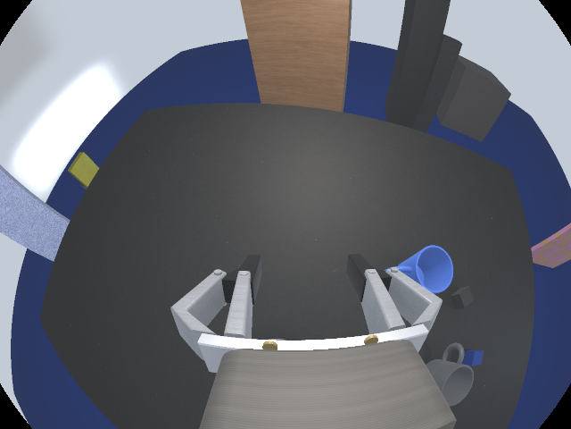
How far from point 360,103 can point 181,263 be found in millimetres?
2043

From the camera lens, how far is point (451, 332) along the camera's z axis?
0.271 meters

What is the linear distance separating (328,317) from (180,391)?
33.8 centimetres

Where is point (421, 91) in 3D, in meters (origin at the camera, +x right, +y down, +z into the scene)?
(1.064, -0.959, 1.166)

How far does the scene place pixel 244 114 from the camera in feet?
1.990

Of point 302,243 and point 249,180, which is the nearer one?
point 302,243

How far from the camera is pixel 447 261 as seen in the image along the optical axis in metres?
0.259

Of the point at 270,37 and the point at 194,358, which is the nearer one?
the point at 194,358

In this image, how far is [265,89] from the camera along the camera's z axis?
123.5 centimetres

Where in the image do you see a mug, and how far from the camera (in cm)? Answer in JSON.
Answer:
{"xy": [429, 268], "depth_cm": 31.1}

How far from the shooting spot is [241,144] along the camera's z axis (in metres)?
0.539

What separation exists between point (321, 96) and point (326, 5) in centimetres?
60.0

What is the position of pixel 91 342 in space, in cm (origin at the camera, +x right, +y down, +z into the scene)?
(-52.6, 34.7, 30.0)

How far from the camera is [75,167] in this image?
2.915 ft

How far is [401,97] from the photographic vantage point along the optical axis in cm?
129.4

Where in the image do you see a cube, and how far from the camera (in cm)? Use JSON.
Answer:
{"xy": [470, 354], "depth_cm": 22.3}

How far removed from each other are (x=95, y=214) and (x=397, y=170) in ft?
3.070

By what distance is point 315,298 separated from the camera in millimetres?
344

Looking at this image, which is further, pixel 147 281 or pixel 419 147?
pixel 419 147
